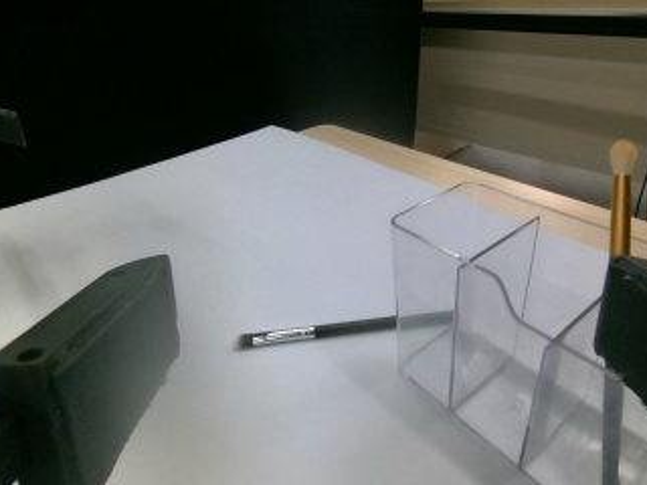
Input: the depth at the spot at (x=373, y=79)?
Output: Roughly 126.1cm.
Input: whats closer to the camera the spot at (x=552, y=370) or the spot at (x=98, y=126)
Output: The spot at (x=552, y=370).
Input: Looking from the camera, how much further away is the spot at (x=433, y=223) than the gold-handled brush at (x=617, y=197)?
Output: Roughly 5.2cm.
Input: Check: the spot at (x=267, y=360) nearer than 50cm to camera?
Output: Yep.
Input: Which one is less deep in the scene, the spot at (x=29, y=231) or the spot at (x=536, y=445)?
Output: The spot at (x=536, y=445).
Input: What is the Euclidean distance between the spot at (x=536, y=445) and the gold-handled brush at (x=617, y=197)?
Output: Roughly 10.8cm.
